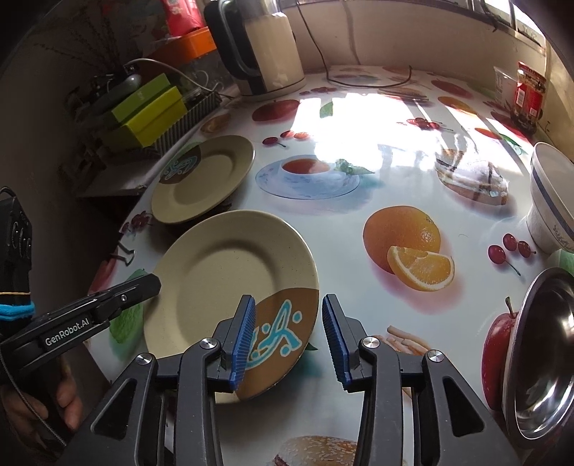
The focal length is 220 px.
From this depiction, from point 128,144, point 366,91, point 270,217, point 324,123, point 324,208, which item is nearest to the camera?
point 270,217

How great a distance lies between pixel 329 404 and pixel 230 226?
0.151 metres

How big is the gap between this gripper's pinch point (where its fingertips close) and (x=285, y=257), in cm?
3.3

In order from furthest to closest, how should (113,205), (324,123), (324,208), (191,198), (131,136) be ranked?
(113,205) → (131,136) → (324,123) → (191,198) → (324,208)

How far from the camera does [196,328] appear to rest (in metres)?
0.150

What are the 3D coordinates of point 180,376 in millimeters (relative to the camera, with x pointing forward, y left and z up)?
(55, 34, -43)

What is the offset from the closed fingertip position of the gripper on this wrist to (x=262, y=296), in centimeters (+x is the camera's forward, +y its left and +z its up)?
(1.7, 1.8, 0.1)

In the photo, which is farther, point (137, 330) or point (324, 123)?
point (324, 123)

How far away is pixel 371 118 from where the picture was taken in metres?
0.245

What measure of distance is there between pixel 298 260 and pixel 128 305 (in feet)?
0.414

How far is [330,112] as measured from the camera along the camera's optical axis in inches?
10.77

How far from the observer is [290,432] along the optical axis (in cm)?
10.3

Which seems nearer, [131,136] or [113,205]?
[131,136]

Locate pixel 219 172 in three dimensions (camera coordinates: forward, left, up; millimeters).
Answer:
(245, 80, 85)

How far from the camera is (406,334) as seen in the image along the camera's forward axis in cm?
11.8

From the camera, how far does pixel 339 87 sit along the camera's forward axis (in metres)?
0.327

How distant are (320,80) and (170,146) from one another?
0.336 metres

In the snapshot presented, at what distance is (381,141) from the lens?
0.707 feet

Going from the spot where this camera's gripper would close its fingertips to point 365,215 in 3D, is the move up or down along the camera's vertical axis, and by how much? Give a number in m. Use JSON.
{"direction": "up", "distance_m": 0.059}

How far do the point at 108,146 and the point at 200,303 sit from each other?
0.626 meters

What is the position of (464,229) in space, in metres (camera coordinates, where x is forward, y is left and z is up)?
(0.139, -0.147, 0.012)

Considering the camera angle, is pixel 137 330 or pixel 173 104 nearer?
pixel 137 330

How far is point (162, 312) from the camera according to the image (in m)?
0.156

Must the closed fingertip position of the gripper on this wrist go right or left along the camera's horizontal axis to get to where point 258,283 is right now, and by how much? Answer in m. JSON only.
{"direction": "left", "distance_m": 0.021}

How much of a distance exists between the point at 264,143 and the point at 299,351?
24.8 cm

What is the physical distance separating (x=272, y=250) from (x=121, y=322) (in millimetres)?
195

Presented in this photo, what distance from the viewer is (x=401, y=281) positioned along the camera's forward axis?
13.7 cm
